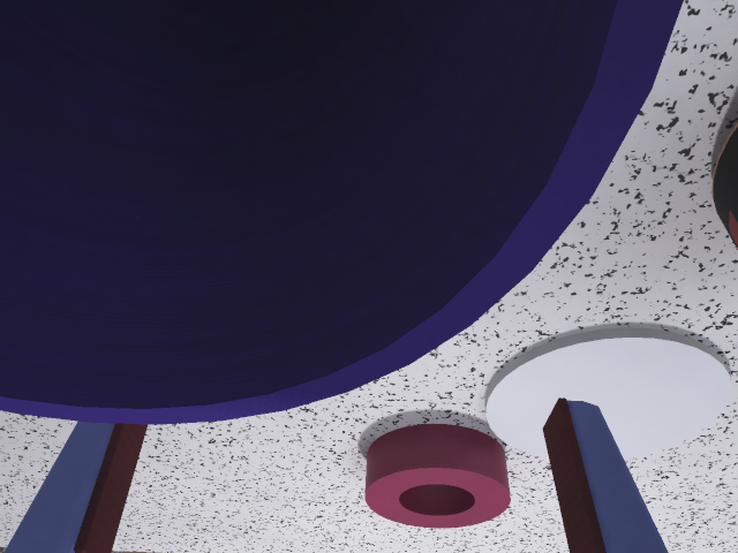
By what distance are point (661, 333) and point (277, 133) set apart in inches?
6.25

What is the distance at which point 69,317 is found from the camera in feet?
0.204

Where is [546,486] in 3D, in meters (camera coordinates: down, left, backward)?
(0.099, -0.083, -0.277)

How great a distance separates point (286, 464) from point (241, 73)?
0.726ft

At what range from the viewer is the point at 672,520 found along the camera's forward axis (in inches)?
11.70

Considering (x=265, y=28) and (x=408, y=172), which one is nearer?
(x=408, y=172)

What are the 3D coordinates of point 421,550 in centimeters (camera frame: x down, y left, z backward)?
(16.1, -3.1, -34.6)

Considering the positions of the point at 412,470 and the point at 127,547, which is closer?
the point at 412,470

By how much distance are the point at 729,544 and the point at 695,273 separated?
0.740 ft

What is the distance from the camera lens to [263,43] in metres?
0.092

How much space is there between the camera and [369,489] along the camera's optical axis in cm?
24.4

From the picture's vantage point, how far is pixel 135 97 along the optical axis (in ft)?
0.272

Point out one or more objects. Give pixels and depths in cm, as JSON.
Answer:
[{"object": "coaster", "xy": [617, 376], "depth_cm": 20.3}]

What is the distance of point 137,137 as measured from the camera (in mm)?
79

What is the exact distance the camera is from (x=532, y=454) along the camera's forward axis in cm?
24.7

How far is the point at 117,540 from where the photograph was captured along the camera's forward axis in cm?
36.1

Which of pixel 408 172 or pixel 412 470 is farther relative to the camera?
pixel 412 470
